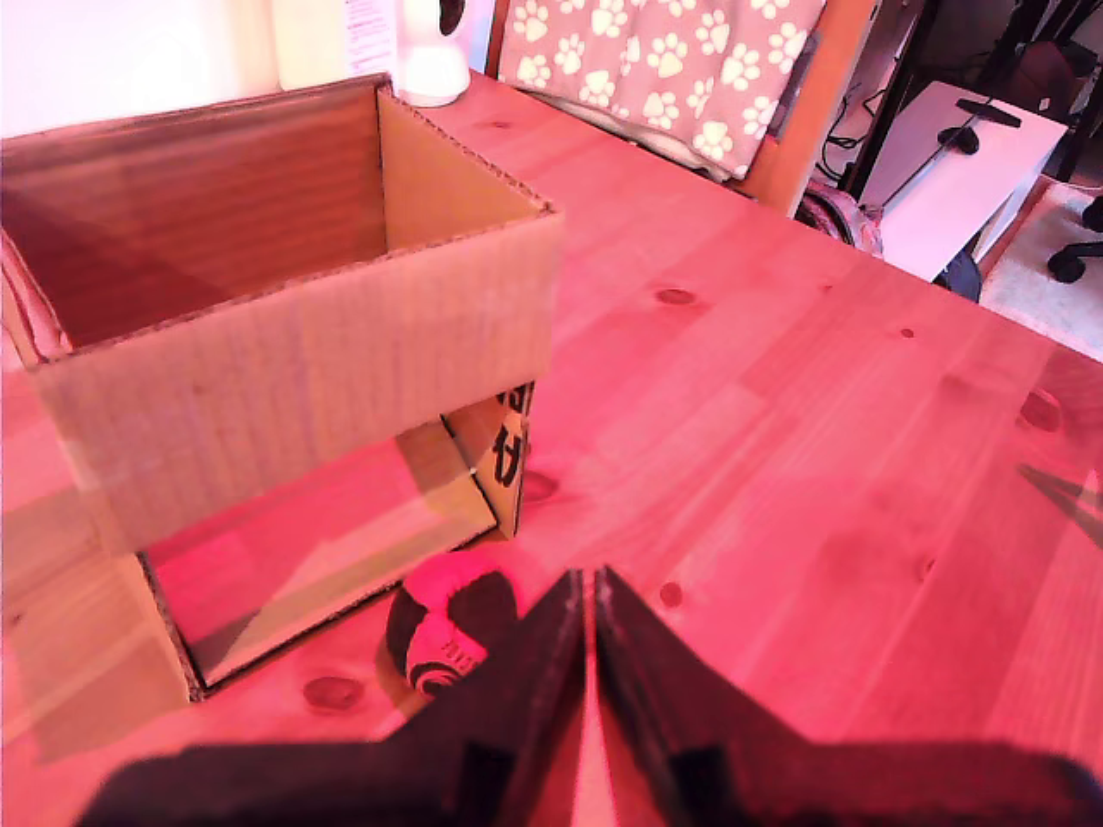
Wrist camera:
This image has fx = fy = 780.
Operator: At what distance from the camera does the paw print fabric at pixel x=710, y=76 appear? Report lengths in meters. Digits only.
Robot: 0.634
